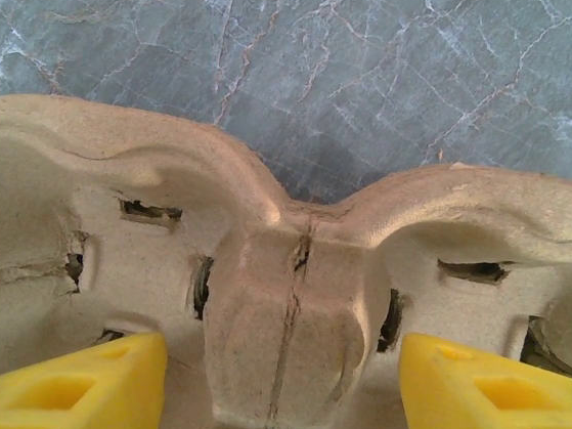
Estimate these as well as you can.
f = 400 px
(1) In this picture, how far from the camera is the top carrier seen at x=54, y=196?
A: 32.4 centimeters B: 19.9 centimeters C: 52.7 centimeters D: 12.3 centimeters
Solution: D
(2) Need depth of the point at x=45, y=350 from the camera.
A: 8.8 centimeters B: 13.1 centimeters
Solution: B
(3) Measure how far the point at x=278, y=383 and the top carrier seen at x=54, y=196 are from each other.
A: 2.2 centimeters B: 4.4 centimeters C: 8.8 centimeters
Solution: C
